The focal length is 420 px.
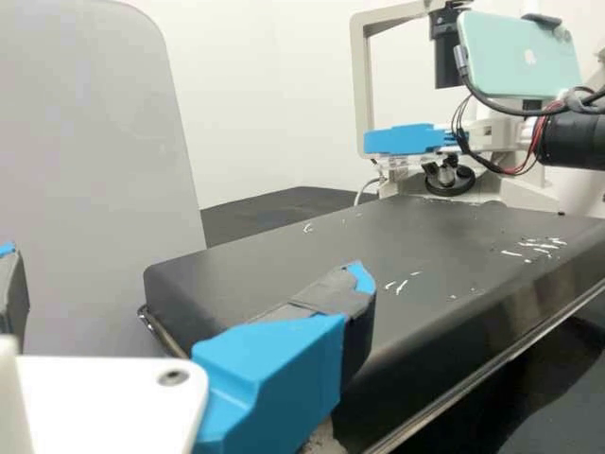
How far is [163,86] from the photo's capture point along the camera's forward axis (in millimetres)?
403

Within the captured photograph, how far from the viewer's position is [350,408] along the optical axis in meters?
0.192

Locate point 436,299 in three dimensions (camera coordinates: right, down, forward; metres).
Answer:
(0.081, 0.042, 0.254)

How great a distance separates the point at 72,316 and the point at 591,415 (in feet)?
1.278

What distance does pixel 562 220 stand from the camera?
364 millimetres

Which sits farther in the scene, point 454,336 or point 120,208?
point 120,208

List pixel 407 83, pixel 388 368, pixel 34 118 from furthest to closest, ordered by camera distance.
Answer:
pixel 407 83 → pixel 34 118 → pixel 388 368

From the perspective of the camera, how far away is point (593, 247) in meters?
0.321

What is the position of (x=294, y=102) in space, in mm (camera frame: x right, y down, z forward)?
(-18, -380, 1278)

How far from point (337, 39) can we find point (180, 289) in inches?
38.62

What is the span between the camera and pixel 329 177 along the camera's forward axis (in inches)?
49.46

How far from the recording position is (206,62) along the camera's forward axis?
112.2cm

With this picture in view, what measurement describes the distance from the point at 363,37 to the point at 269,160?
69.9 cm

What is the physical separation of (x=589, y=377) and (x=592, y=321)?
0.287ft

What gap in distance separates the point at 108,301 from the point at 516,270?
333mm

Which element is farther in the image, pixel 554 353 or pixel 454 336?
pixel 554 353

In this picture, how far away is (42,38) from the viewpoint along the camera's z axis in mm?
334

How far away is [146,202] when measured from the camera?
0.400 metres

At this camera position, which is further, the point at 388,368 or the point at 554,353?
the point at 554,353

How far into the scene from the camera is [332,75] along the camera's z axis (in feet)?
3.794

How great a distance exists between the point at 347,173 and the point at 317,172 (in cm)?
11.9

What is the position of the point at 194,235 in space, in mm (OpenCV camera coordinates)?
(-110, 8, 438)

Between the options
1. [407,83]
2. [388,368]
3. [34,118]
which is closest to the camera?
[388,368]
